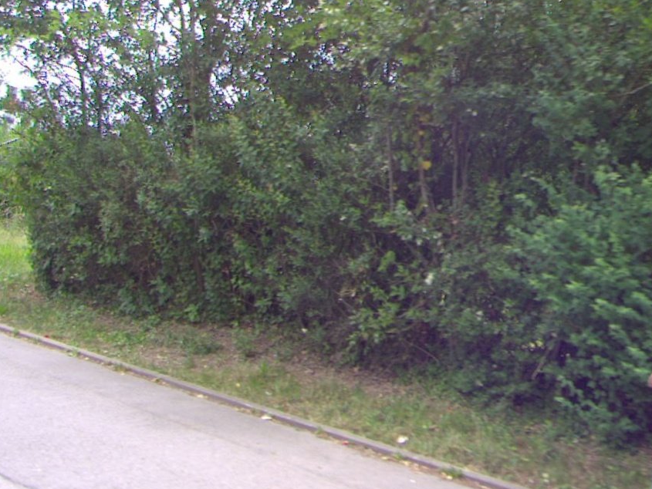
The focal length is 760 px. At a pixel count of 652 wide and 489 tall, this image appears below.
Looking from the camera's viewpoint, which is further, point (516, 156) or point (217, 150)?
point (217, 150)

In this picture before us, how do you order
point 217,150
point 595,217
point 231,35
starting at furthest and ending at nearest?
point 231,35 → point 217,150 → point 595,217

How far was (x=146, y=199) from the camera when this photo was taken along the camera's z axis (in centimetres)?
851

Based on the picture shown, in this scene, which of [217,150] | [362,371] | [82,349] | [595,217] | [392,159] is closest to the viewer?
[595,217]

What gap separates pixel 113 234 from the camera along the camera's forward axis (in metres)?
9.04

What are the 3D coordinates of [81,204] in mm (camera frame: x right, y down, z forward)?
(-2656, -433, 9173)

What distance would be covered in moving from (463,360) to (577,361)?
3.08 ft

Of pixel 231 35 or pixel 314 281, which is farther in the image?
pixel 231 35

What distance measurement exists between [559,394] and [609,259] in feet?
4.56

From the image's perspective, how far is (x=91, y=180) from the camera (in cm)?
915

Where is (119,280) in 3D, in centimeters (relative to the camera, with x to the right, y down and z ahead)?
(-236, 41, 958)

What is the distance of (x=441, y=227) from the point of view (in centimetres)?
644

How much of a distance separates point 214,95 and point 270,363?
10.5 feet

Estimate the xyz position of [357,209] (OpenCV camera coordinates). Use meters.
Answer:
(0.30, -0.30, 6.85)

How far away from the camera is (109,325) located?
9.03 metres

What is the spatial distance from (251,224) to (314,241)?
4.94 ft

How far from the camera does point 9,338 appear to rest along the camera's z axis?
803 centimetres

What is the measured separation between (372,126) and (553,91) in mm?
1581

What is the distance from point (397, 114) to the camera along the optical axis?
639 centimetres

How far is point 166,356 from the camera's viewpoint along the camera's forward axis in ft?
25.0

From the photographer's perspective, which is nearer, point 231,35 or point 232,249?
point 232,249

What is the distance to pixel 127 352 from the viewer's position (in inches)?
305

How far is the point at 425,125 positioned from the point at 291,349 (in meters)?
2.68
